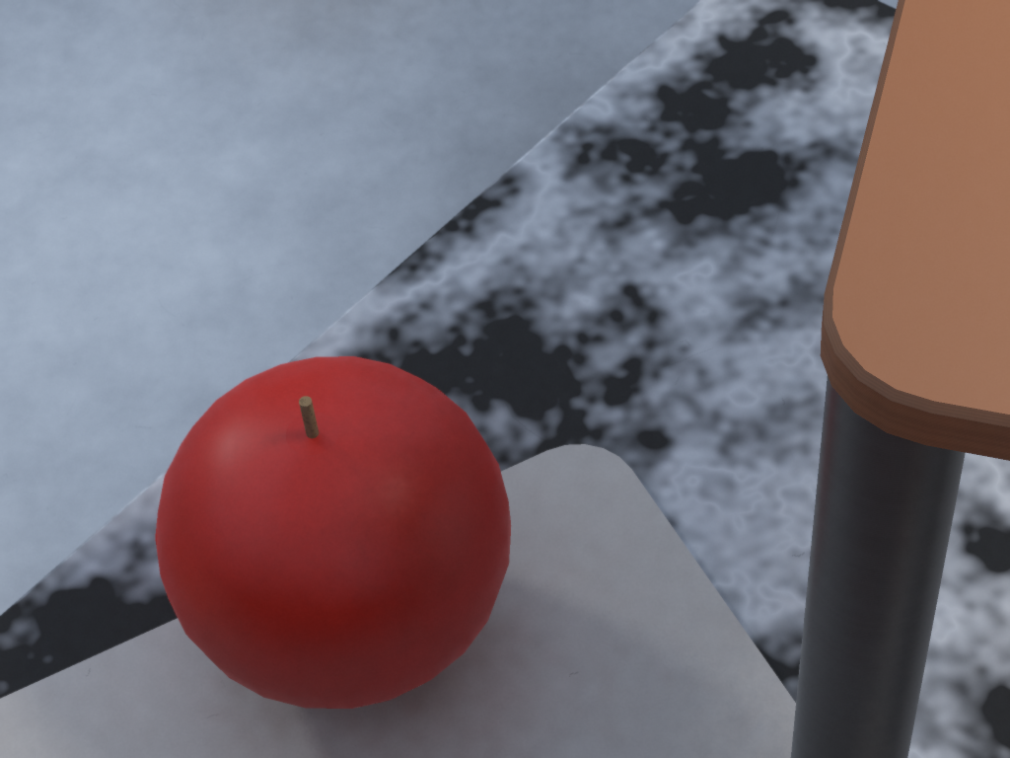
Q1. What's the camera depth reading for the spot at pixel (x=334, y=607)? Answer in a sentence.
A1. The camera sees the spot at pixel (x=334, y=607) at a depth of 39.0 centimetres.

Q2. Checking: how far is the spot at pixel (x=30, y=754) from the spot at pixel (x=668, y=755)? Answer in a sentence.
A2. The distance of the spot at pixel (x=30, y=754) from the spot at pixel (x=668, y=755) is about 13.5 centimetres.

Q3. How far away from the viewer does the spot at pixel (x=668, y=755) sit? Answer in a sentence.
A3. The z-distance from the camera to the spot at pixel (x=668, y=755) is 42.5 centimetres.

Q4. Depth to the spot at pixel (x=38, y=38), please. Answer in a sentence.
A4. Along the camera's viewing axis, the spot at pixel (x=38, y=38) is 180.6 centimetres out.

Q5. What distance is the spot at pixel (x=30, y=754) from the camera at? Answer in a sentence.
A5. The range from the camera to the spot at pixel (x=30, y=754) is 43.4 centimetres.

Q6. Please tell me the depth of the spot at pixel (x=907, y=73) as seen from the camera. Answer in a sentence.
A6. The estimated depth of the spot at pixel (x=907, y=73) from the camera is 26.2 centimetres.

